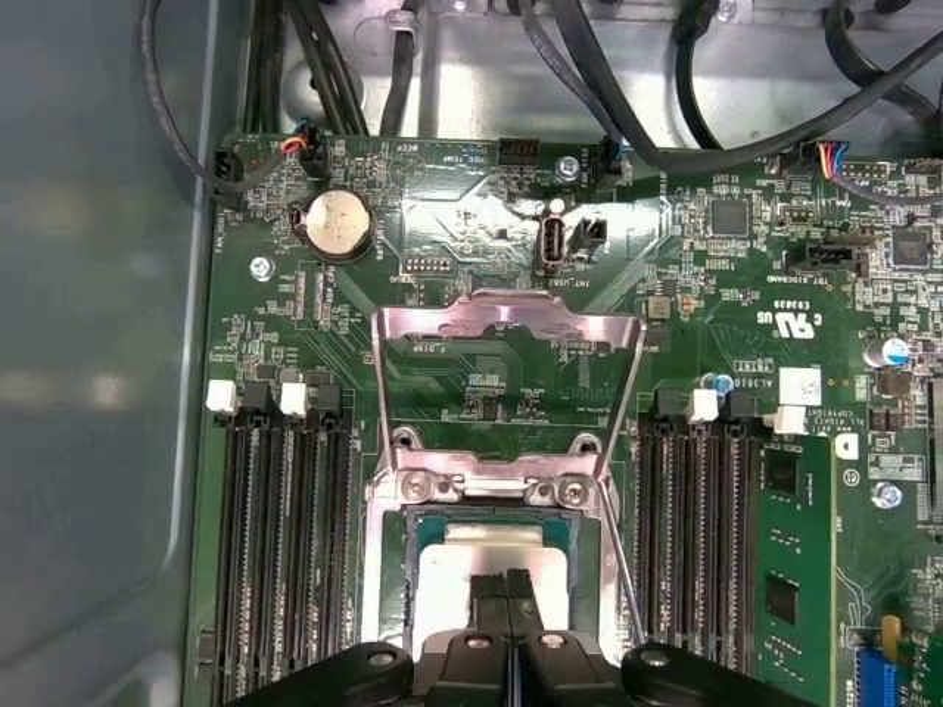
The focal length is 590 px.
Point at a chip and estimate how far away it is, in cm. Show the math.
Location: (781, 592)
Opposite edges: (781, 579), (781, 619)
Size in pixels = 619 − 579 = 40 px
True size ≈ 1.1 cm
Distance = focal length × true size / size in pixels = 590 × 1.1 / 40 = 16.2 cm
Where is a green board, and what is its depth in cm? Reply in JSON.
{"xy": [696, 249], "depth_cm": 18.3}
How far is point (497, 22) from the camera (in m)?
0.204
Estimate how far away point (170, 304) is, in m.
0.164
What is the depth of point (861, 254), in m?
0.183
